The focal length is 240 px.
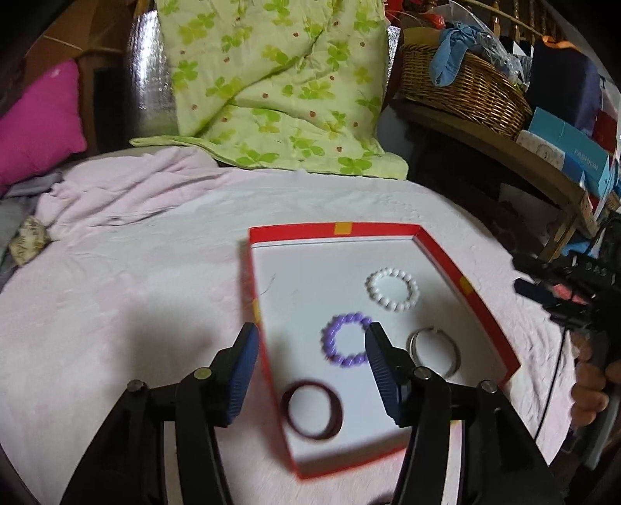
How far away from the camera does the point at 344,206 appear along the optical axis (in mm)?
428

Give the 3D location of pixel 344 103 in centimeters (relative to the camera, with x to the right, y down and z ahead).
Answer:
(11.7, -55.3, 66.7)

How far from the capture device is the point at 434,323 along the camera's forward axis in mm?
240

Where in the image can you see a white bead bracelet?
(392, 289)

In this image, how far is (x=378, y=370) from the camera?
0.091 metres

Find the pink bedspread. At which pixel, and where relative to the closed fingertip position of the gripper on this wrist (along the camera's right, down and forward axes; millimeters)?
(136,272), offset (-218, -28, 111)

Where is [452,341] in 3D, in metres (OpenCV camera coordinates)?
(0.160, 0.083, 0.224)

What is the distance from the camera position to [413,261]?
320mm

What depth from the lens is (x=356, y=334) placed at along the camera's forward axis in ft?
0.716

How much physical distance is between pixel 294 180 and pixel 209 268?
30.8cm

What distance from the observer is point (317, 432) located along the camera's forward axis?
5.79 inches

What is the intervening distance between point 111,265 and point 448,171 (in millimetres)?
1193

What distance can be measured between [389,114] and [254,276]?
0.961 meters

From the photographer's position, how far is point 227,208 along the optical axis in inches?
15.06

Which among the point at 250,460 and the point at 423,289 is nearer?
the point at 250,460

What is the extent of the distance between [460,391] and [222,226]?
348mm

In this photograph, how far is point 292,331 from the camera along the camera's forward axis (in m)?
0.213

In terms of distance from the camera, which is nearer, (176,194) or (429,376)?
(429,376)

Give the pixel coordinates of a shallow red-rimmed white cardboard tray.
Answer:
[388, 230]

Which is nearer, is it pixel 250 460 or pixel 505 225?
pixel 250 460
